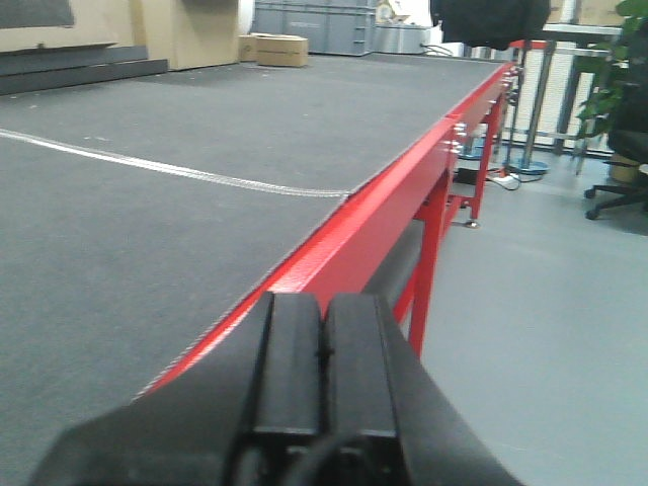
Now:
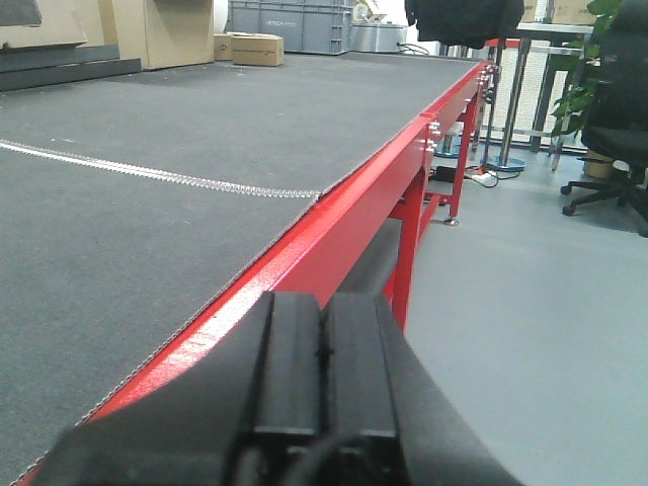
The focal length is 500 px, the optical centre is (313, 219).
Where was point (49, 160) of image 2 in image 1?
[83, 157]
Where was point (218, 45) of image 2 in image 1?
[243, 46]
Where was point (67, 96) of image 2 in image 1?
[97, 95]
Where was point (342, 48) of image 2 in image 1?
[365, 49]
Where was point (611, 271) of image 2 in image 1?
[636, 277]
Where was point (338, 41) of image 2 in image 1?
[361, 42]
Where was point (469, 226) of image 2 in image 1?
[491, 229]
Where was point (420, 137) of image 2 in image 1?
[445, 138]
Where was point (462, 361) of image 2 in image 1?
[483, 365]
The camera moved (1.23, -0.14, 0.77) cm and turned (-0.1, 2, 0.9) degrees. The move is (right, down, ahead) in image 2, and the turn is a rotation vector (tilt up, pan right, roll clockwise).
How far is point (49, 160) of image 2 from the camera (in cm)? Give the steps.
Same point in image 1: (83, 157)
Lens distortion: small
With the camera's turn undone = (83, 157) rotated by (0.1, -2, -0.9) degrees = (60, 159)
Shift in x = 60 - 49 = 11 px
Pixels from centre = 60 - 313 = -253 px
Depth = (focal length × move right - pixels from centre × move ahead) / shift = (500 × 1.23 - (-253) × 0.77) / 11 = (615 - (-194.81)) / 11 = 809.81 / 11 = 73.6 cm
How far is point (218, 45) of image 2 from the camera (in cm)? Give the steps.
Same point in image 1: (243, 46)
Lens distortion: small
With the camera's turn undone = (243, 46) rotated by (0.1, -2, -0.9) degrees = (222, 45)
Shift in x = 222 - 218 = 4 px, too small to triangulate
Estimated depth ≈ 206.0 cm
